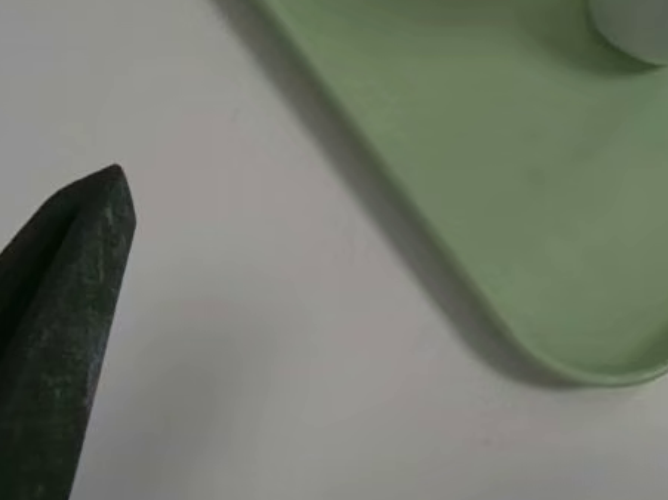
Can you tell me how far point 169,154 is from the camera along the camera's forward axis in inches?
9.78

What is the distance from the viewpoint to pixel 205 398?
239 millimetres

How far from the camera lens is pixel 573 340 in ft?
0.823

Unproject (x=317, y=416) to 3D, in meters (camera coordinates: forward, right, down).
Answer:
(0.241, -0.003, 0.042)

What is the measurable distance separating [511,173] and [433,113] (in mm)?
27

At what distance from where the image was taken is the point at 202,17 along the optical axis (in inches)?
10.08

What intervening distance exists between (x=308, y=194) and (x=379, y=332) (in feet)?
0.132

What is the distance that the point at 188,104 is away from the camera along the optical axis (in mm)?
251

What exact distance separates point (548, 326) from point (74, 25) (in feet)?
0.479

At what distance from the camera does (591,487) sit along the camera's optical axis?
0.246 meters

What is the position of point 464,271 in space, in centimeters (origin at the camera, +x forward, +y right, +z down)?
(24.5, 3.4, 0.5)

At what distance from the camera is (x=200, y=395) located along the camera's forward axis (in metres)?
0.239

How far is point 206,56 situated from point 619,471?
0.506 ft

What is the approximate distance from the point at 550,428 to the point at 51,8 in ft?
0.555

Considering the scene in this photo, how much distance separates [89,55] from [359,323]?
0.098 meters

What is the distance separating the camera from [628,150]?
0.858ft

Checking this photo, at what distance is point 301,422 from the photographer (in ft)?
0.790

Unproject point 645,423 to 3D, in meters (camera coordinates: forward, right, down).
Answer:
(0.251, 0.084, 0.047)
